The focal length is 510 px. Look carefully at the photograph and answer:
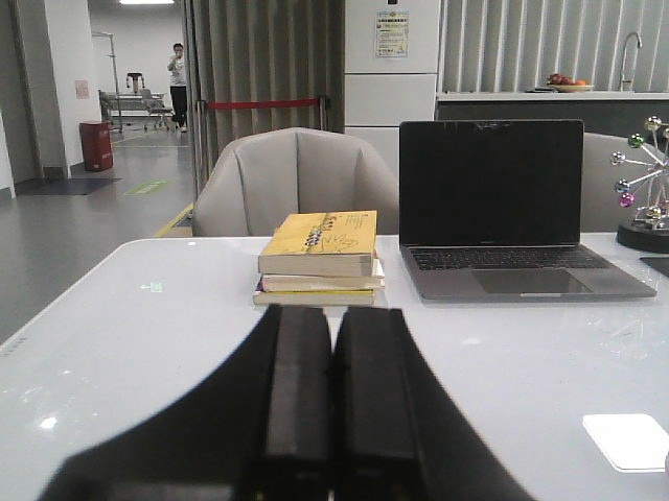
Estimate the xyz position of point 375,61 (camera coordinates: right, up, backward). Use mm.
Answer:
(250, 1027, -3173)

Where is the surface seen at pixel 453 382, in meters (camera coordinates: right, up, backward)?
(0.111, -0.146, -0.485)

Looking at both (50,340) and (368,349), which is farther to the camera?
(50,340)

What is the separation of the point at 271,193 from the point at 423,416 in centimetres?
113.9

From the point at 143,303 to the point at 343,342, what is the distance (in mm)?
623

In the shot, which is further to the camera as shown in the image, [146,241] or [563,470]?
[146,241]

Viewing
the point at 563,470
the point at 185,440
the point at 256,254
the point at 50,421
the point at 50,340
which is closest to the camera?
the point at 185,440

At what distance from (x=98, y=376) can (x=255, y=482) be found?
1.647ft

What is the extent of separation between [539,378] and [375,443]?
0.475 metres

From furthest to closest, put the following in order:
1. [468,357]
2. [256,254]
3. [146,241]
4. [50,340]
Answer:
[146,241] > [256,254] > [50,340] > [468,357]

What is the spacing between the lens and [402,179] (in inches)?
32.95

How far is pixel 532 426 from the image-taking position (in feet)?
1.392

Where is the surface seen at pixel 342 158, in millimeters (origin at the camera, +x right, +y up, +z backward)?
(17, 164, -1210)

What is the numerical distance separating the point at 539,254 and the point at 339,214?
1.051 feet

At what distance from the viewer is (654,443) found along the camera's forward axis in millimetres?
403

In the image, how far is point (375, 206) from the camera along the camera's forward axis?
1151mm

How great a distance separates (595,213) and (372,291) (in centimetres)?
68.8

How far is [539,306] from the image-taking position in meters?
0.644

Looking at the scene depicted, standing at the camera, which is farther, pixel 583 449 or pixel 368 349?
pixel 583 449

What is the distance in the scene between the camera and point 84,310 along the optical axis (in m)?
0.648

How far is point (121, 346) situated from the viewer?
55.9cm

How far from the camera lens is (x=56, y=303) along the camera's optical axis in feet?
2.189

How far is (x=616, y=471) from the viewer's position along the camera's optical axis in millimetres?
375
